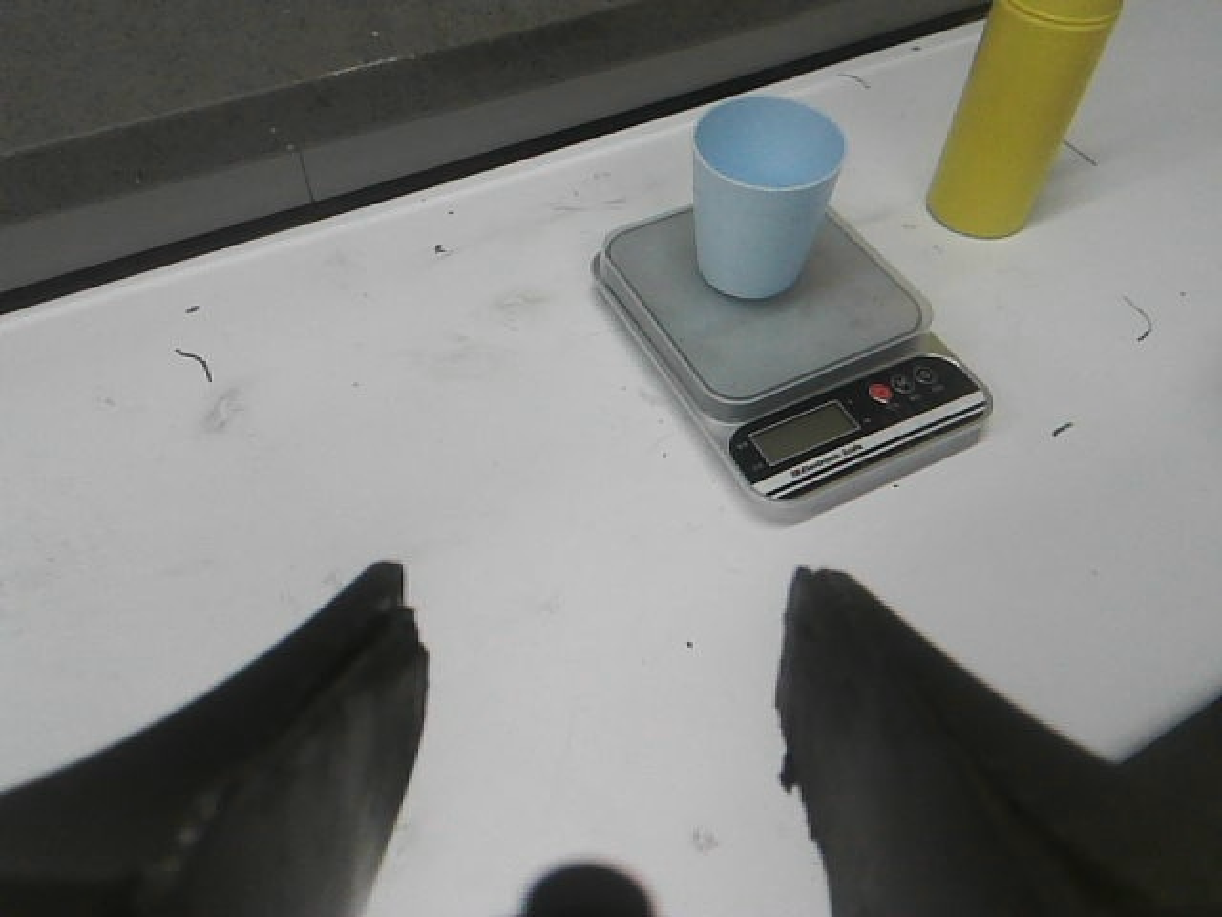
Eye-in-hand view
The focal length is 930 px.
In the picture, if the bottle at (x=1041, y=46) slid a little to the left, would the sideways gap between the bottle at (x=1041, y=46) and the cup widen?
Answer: no
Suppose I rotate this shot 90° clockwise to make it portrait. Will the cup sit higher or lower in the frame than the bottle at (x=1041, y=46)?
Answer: higher
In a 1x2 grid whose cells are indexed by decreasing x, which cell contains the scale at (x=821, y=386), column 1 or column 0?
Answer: column 0
